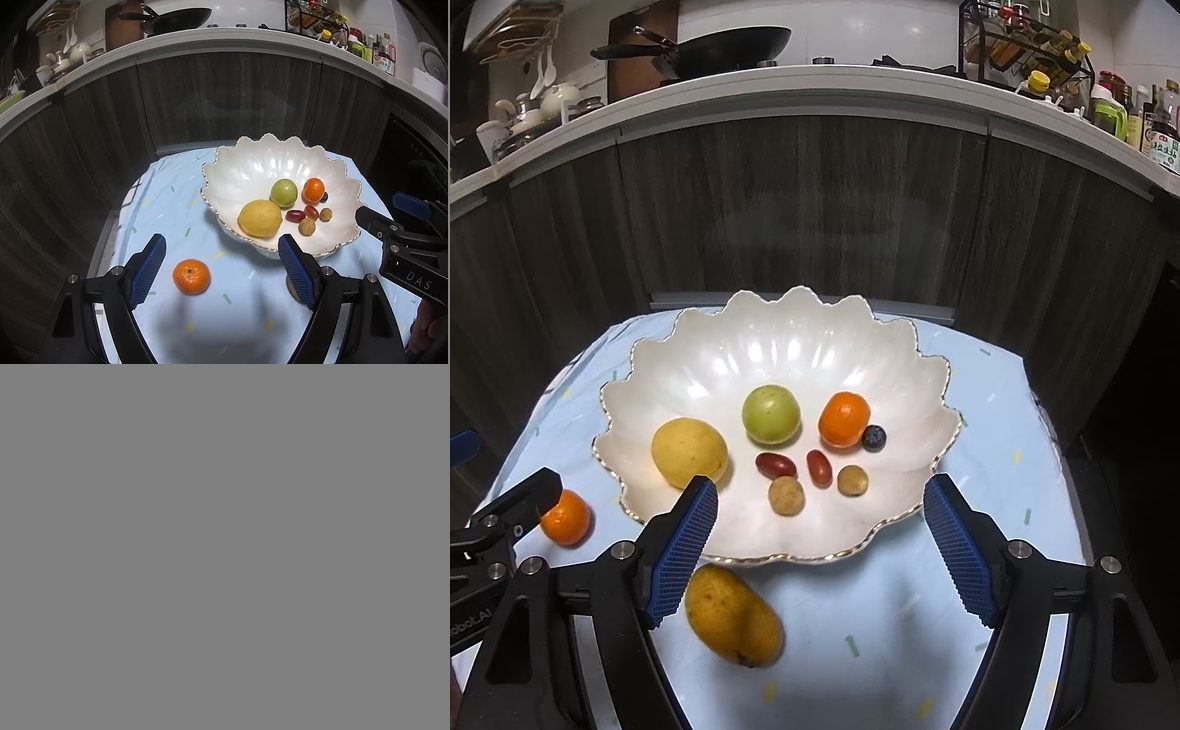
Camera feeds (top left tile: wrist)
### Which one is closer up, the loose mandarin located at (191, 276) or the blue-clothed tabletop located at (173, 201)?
Going with the loose mandarin.

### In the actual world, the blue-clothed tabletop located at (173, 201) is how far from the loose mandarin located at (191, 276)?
About 16.2 centimetres, straight-line.

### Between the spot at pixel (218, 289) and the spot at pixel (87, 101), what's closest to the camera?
The spot at pixel (218, 289) sits closer.

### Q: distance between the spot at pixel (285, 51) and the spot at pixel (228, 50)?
roughly 17.2 centimetres

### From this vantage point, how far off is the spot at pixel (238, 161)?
The spot at pixel (238, 161) sits about 34.0 centimetres away.

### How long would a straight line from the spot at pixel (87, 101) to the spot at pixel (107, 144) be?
approx 19.7 centimetres

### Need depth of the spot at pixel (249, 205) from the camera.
The depth is 23.5 centimetres.

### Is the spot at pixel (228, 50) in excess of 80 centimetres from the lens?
no

